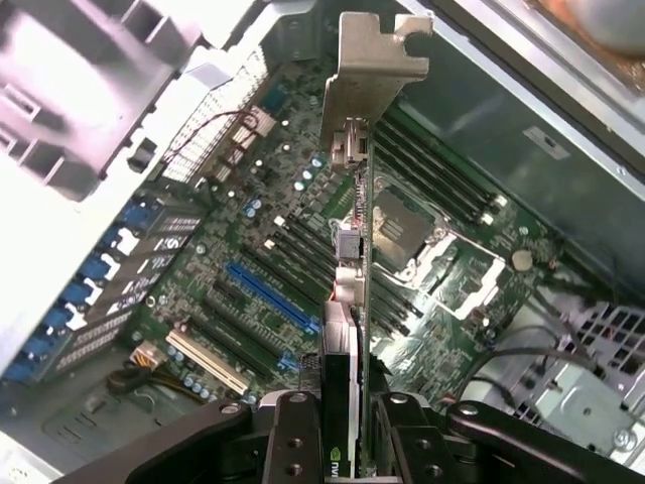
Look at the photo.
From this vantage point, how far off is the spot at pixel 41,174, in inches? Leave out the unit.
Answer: 13.4
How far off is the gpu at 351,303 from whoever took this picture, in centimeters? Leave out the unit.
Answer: 14.4
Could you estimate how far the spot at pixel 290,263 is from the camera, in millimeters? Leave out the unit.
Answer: 364
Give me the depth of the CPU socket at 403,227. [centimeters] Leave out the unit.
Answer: 36.4
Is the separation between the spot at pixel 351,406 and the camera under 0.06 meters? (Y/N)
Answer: N.
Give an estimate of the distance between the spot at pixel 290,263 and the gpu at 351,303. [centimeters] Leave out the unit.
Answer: 22.4
